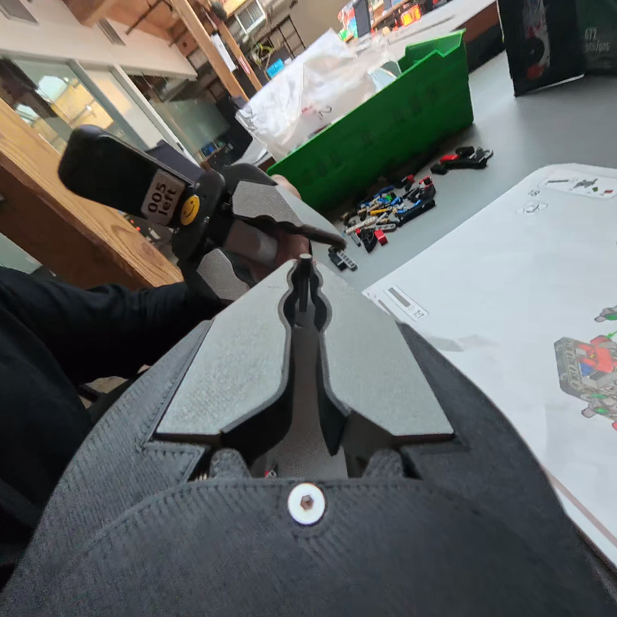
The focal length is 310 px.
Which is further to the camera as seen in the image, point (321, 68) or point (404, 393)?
point (321, 68)

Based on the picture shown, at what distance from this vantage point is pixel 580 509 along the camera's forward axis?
114 mm

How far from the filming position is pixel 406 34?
89.3 centimetres

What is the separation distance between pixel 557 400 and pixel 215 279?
197mm

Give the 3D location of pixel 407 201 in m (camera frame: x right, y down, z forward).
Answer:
(0.114, -0.126, 0.354)

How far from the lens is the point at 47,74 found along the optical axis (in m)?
3.169

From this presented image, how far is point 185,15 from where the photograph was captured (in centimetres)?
385.1

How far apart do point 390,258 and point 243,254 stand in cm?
14.5

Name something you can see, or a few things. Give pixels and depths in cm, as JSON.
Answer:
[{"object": "thin dark grey axle", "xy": [303, 283], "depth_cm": 13.1}, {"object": "green bin", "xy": [383, 129], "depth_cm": 39.1}, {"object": "booklet", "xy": [513, 283], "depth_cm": 20.2}]

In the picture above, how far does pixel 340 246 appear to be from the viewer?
0.166m

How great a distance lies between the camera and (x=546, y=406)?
143 millimetres

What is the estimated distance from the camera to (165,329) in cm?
41.1

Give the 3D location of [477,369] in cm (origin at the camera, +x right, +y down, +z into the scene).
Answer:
(9.4, 3.3, 17.4)

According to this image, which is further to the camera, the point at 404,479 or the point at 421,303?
the point at 421,303

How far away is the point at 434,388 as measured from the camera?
0.076 meters

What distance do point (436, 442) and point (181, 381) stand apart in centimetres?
6.0

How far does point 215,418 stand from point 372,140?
16.80 inches
